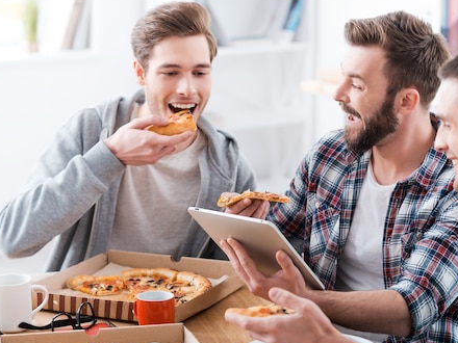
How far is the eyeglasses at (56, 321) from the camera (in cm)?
199.3
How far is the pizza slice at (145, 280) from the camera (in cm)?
226.8
